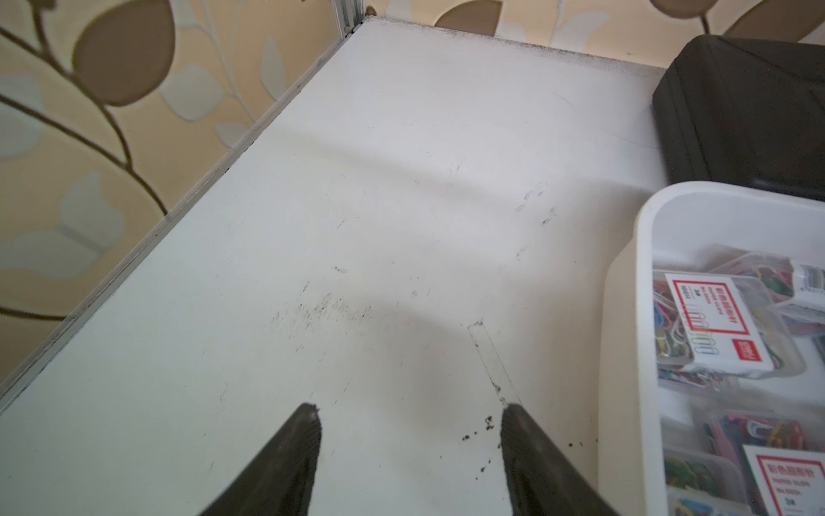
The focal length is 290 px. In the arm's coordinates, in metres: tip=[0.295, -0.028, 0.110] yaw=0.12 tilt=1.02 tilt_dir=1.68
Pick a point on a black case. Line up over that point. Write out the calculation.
Black case: at (740, 92)
Where the gripper would land: (410, 433)
Gap right in the image ≈ 0.264 m
Gap up in the image ≈ 0.219 m
Image right, in the arm's axes = (cos(yaw), sin(yaw)) = (cos(0.12), sin(0.12)) = (0.993, 0.120)
Image up, in the arm's axes = (-sin(yaw), cos(yaw)) = (-0.120, 0.993)
Move = gap right × image right + gap up × image up = 0.264 × (0.993, 0.120) + 0.219 × (-0.120, 0.993) = (0.236, 0.249) m
Target = tip + move = (0.295, -0.028) + (0.236, 0.249) = (0.531, 0.221) m
Length of the move = √(0.236² + 0.249²) = 0.343 m
Lined up already (within 0.02 m)? 0.343 ≥ 0.02, so no
